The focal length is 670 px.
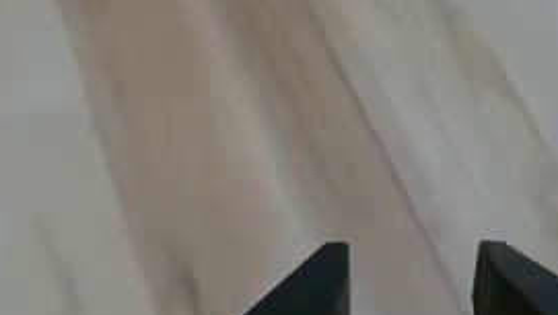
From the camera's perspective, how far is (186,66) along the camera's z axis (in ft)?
0.683

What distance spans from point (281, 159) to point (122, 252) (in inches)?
2.01

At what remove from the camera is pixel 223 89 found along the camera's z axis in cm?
20.6

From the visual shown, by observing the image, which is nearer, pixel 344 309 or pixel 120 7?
pixel 344 309

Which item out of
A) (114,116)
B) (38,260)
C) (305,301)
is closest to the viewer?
(305,301)

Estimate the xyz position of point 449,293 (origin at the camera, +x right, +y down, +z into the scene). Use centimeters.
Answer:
(4.8, 3.8, 18.2)

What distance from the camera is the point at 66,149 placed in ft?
0.628

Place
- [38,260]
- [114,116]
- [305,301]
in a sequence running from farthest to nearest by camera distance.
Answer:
[114,116]
[38,260]
[305,301]

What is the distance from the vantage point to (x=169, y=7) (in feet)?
0.716

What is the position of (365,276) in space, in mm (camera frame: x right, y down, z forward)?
(24, 33, 182)

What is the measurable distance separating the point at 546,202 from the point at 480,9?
76mm

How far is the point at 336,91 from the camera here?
209mm

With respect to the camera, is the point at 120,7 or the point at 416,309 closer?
the point at 416,309

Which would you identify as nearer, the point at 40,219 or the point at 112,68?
the point at 40,219

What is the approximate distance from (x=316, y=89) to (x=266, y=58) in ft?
0.061

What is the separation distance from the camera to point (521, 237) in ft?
0.630

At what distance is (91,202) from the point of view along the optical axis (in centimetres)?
18.5

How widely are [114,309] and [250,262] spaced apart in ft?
0.118

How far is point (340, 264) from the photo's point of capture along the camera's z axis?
3.76 inches

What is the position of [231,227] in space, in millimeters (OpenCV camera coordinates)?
(-12, 19, 185)

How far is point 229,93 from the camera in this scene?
20.5 centimetres

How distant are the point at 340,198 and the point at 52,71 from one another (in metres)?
0.092

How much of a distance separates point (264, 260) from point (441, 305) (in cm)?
5.0
